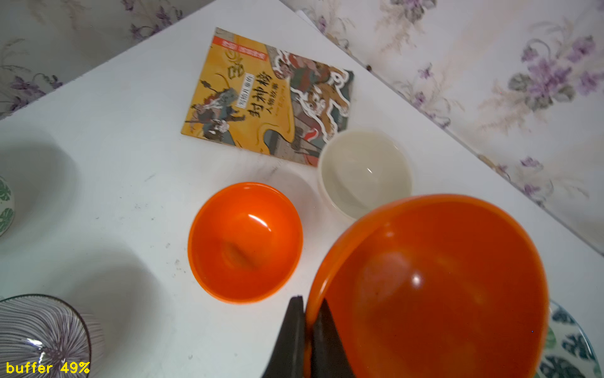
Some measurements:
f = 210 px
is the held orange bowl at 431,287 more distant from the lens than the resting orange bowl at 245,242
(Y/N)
N.

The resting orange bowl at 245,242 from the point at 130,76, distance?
11.7 inches.

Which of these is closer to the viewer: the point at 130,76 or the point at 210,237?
The point at 210,237.

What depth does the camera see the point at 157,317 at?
8.9 inches.

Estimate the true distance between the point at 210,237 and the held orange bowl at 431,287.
7.5 inches.

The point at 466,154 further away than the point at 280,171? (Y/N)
Y.

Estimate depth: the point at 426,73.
14.2 inches.

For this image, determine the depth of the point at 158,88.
12.4 inches.

